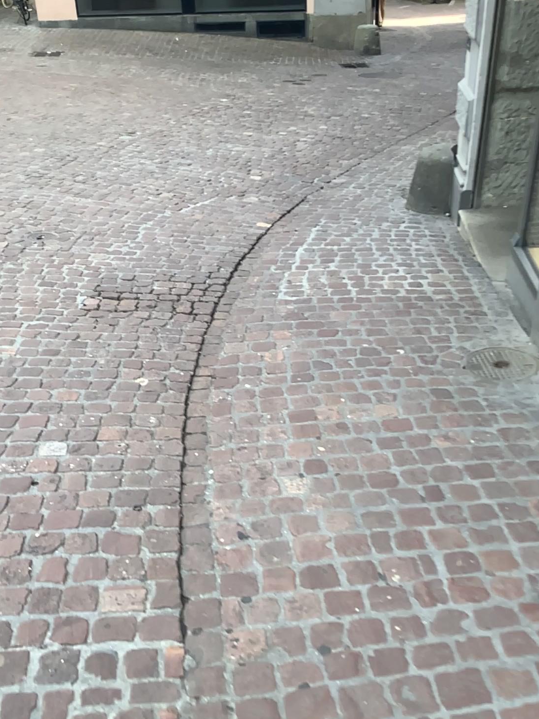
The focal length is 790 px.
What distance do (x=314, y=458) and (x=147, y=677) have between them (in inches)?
38.9

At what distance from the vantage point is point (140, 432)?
280 cm

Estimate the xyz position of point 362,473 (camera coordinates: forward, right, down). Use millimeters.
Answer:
(2528, 297, 364)

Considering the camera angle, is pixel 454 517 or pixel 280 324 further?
pixel 280 324

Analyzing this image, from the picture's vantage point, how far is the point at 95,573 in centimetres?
214

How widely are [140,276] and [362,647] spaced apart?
109 inches

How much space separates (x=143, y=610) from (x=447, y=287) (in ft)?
8.29

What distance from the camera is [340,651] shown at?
74.3 inches

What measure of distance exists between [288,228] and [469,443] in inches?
105

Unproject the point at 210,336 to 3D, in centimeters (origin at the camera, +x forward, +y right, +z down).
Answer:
(356, -27, -11)

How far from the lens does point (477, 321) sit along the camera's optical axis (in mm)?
3594

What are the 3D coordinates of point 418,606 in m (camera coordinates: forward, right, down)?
(2.00, 0.37, 0.62)

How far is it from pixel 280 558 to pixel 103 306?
2.03 metres

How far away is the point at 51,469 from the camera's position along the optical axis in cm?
257

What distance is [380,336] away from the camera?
3481 mm

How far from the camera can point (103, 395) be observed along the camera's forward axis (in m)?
3.04

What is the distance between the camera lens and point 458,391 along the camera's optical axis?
2.98m

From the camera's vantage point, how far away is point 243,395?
9.96 feet

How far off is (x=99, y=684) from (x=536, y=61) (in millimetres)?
3226
